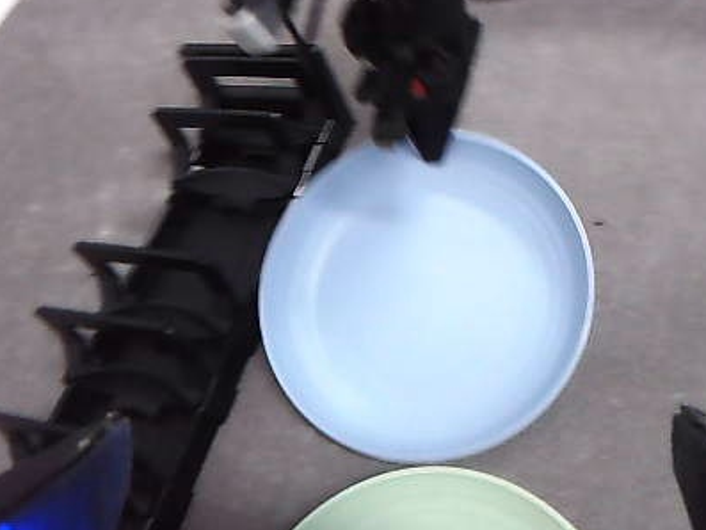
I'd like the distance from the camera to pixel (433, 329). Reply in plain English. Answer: That's 500 millimeters.
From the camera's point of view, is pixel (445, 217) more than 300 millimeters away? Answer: Yes.
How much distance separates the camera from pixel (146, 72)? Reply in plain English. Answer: Pixel (146, 72) sits about 745 millimeters away.
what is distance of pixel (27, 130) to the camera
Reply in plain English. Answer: The depth is 754 millimeters.
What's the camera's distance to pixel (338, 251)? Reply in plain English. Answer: 555 millimeters.
